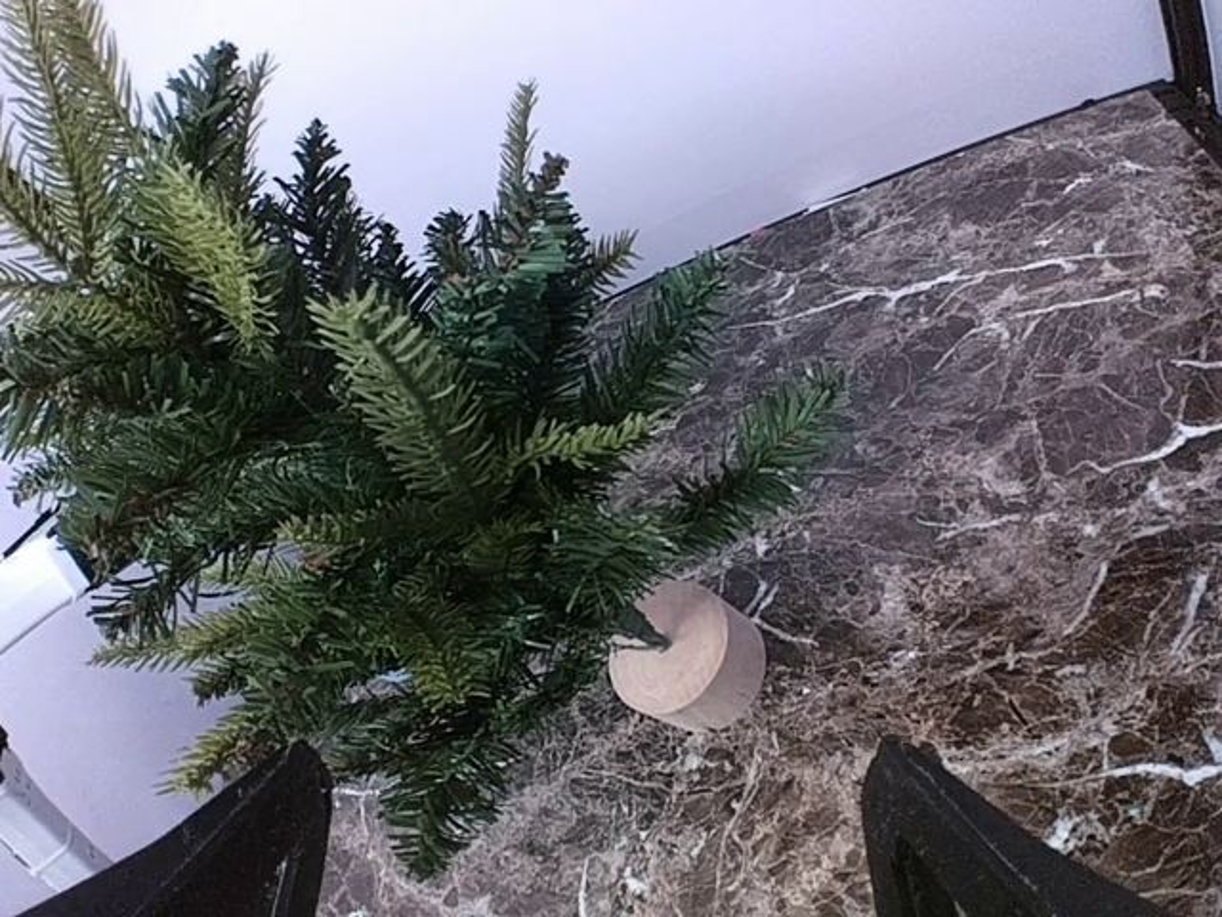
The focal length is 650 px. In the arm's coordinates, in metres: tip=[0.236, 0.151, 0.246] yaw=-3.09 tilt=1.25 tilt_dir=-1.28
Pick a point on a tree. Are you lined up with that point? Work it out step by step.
Tree: pixel (273, 409)
Spot straight below the gripper: (913, 851)
Error right in the image ≈ -0.075 m
Error up in the image ≈ 0.096 m
Image right, in the arm's axes = (cos(yaw), sin(yaw)) = (cos(-3.09), sin(-3.09)) = (-0.999, -0.052)
Image up, in the arm's axes = (-sin(yaw), cos(yaw)) = (0.052, -0.999)
Move = error right · image right + error up · image up = -0.075 · (-0.999, -0.052) + 0.096 · (0.052, -0.999) = (0.080, -0.092) m
Target = tip + move = (0.236, 0.151) + (0.080, -0.092) = (0.316, 0.059) m
Length of the move = √(0.080² + (-0.092)²) = 0.122 m
Lined up (within 0.02 m)? 0.122 ≥ 0.02, so no
